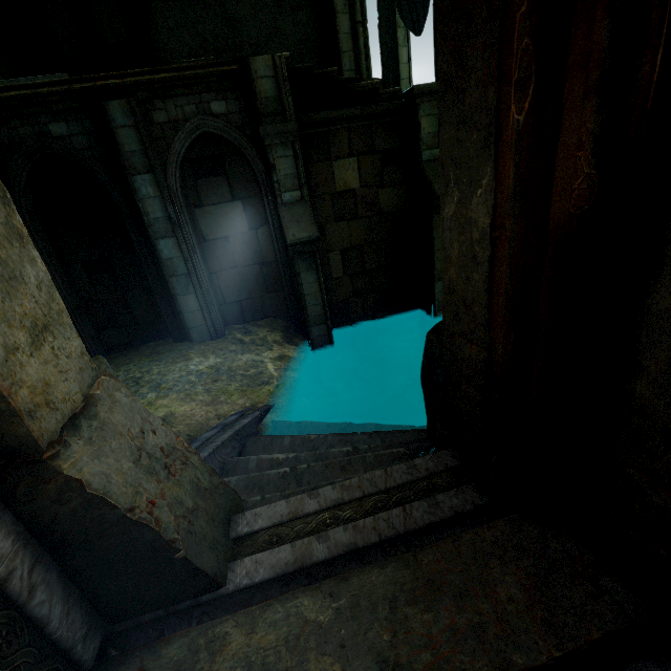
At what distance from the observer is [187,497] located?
1970 millimetres

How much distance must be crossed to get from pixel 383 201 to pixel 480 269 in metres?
7.22

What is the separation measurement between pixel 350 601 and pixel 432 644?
41cm

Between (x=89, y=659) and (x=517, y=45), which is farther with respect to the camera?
(x=89, y=659)

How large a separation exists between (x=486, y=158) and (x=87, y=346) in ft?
29.9

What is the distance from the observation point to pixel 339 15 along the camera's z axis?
8.60 meters

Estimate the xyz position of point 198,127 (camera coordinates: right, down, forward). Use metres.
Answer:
(-2.75, -4.19, 6.75)

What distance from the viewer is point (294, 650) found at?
61.5 inches

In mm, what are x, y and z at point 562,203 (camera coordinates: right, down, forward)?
(911, -528, 1347)

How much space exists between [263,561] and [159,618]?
58 centimetres

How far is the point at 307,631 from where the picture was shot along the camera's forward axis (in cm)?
162

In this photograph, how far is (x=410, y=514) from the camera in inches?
82.4

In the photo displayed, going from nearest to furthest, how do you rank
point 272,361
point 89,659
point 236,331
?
1. point 89,659
2. point 272,361
3. point 236,331

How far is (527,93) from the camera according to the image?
1.22 m

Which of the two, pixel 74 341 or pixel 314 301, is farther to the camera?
pixel 314 301

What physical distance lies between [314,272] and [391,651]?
6795 mm

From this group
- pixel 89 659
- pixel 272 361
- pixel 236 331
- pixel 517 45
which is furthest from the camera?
pixel 236 331

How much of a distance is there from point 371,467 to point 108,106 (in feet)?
25.2

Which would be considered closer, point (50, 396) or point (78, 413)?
point (50, 396)

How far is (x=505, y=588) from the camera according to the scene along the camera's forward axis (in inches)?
64.8

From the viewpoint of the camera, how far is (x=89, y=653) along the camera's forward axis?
1625 mm

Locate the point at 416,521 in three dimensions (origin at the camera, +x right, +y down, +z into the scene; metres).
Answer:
(0.49, 1.13, 2.04)

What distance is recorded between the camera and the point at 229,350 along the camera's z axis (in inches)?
313
